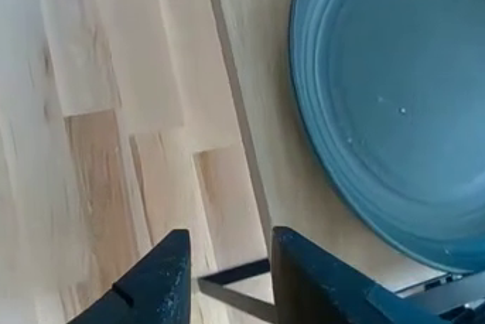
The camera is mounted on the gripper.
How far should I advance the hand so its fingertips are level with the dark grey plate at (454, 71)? The forward distance from the fingertips along the gripper's pointing direction to the dark grey plate at (454, 71) is 5.7in.
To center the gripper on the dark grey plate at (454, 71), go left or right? To line up with the dark grey plate at (454, 71), the gripper must shift right.
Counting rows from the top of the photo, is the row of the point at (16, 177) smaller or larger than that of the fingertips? The row number is smaller for the point at (16, 177).
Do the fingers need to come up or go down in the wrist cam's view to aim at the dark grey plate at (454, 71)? Pointing the TCP at the dark grey plate at (454, 71) means moving it in the image up.
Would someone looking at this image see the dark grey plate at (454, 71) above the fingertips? Yes.
